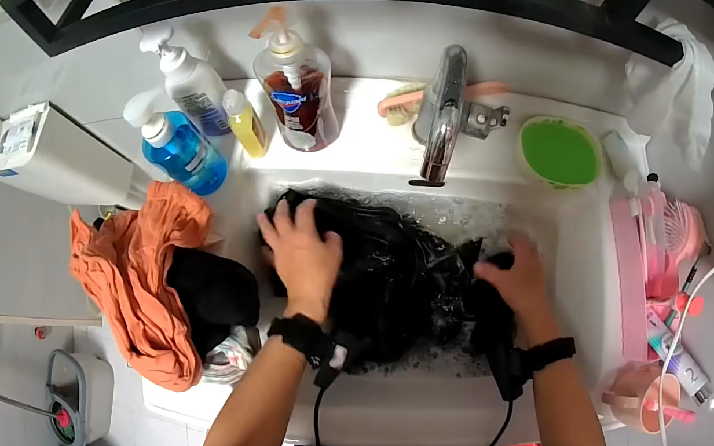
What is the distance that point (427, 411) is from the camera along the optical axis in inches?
14.94

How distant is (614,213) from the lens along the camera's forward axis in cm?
43.9

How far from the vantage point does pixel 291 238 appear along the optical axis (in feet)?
1.370

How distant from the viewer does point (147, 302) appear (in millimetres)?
300

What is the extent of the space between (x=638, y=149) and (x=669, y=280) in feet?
0.786

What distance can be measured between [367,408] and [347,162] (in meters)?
0.332

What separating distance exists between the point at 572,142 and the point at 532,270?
0.765 ft

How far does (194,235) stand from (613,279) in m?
0.566

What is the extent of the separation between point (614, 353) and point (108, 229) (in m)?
0.697

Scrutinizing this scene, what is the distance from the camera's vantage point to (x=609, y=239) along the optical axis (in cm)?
43.5

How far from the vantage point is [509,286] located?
15.85 inches

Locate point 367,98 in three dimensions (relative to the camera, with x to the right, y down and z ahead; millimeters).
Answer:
(13, -176, 483)

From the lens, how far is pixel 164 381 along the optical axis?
297 millimetres

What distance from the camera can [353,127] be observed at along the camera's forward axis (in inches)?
19.41

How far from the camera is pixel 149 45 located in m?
0.293

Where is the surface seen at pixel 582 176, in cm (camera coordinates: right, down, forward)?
(36.8, -7.9, 49.7)

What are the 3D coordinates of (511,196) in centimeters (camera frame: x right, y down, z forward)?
(25.1, -4.5, 54.1)

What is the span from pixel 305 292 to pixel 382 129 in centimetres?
25.4
